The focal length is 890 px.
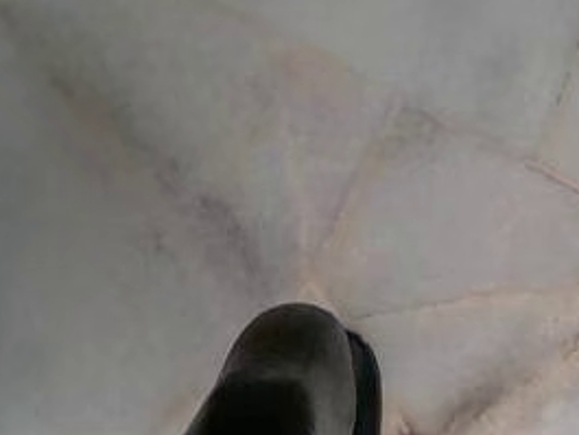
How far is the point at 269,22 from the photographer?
0.636 metres

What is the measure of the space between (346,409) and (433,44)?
55.3cm

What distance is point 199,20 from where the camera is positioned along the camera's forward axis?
2.104 ft

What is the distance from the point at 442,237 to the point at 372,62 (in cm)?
13.3

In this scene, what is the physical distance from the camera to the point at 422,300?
0.613 metres

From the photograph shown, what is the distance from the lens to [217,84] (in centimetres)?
63.7

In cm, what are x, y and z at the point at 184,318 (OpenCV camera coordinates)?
(-7.2, 7.1, 62.9)

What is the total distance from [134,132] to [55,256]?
0.104 m

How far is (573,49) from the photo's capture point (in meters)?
0.613

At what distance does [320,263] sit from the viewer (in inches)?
24.49

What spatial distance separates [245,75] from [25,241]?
19.5 cm

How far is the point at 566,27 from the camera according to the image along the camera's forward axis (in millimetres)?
615

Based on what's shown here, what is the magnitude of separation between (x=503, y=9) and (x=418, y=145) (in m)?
0.114

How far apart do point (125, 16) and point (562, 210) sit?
0.338 metres

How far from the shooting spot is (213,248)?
63.0cm

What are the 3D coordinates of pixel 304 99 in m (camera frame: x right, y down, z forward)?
(0.012, -0.083, 0.630)

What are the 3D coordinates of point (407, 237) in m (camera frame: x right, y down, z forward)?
(0.084, 0.014, 0.617)

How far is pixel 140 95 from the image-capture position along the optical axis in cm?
64.2
